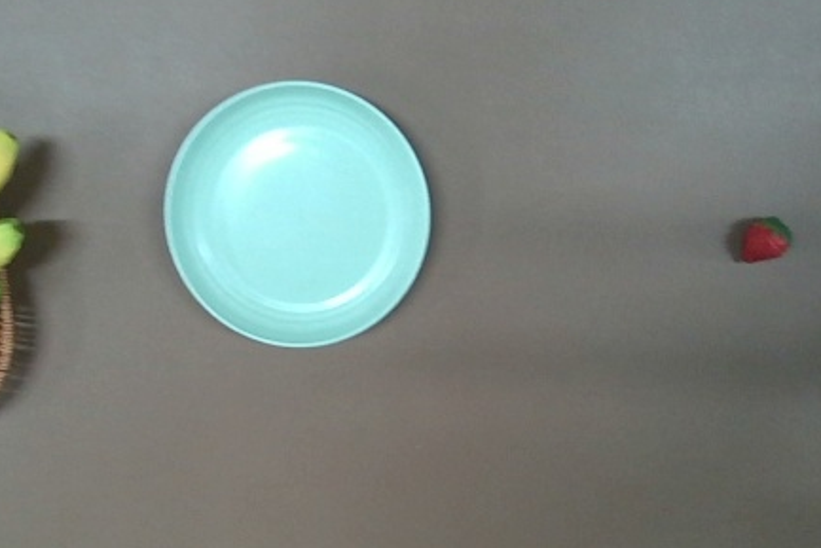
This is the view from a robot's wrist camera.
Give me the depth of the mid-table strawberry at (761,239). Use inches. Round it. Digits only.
21
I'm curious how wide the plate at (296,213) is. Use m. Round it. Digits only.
0.20
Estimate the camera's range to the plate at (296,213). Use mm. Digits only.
572
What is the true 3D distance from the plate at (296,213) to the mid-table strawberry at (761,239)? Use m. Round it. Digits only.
0.35
